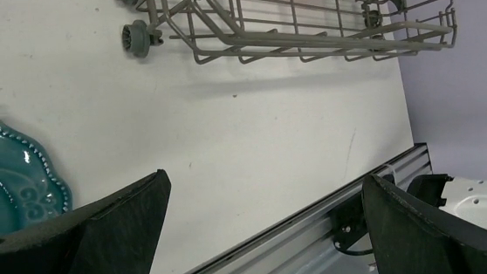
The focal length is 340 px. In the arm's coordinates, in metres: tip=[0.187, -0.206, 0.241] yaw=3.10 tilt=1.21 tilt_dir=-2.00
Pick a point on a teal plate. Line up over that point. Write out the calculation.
Teal plate: pixel (36, 195)
Spot straight below the gripper: (95, 185)
Offset right in the image ≈ -0.048 m
Offset up in the image ≈ -0.010 m
Image right, in the arm's axes = (cos(yaw), sin(yaw)) = (cos(3.10), sin(3.10)) = (-0.999, 0.042)
Image up, in the arm's axes = (-sin(yaw), cos(yaw)) = (-0.042, -0.999)
Move = offset right × image right + offset up × image up = -0.048 × (-0.999, 0.042) + (-0.010) × (-0.042, -0.999) = (0.048, 0.008) m
Goal = tip + move = (0.187, -0.206) + (0.048, 0.008) = (0.235, -0.198) m
Length of the move = √(0.048² + 0.008²) = 0.049 m
Lined up before the move (within 0.02 m)? 0.049 ≥ 0.02, so no
